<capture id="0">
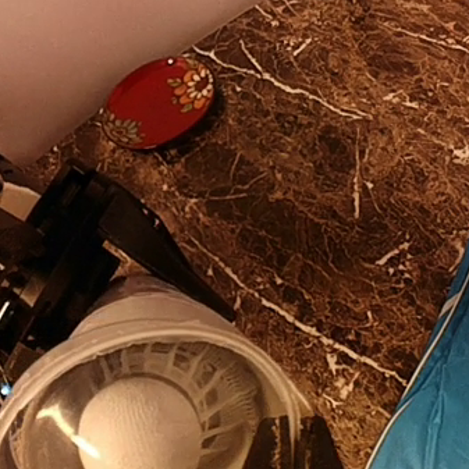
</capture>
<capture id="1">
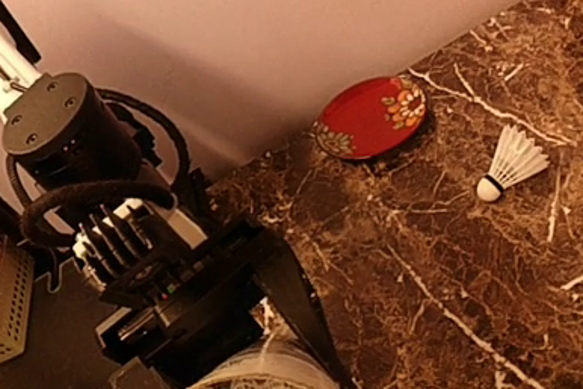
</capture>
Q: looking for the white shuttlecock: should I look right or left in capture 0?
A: Left
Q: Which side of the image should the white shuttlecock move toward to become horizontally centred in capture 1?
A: Left
